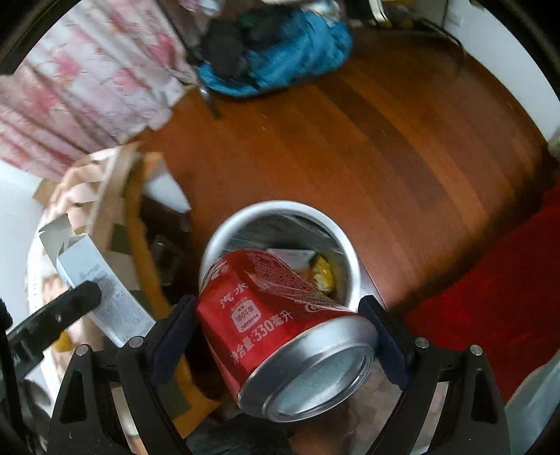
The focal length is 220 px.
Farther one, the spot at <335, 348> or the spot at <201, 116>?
spot at <201, 116>
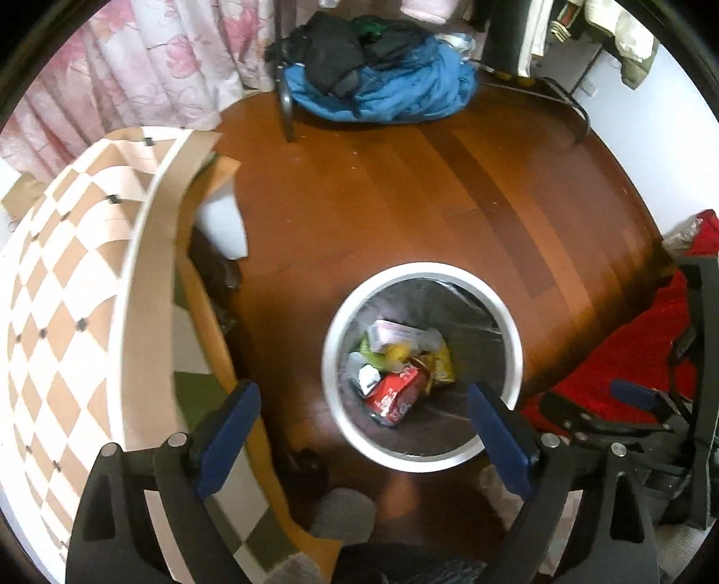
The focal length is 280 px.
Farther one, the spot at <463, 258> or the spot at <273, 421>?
spot at <463, 258>
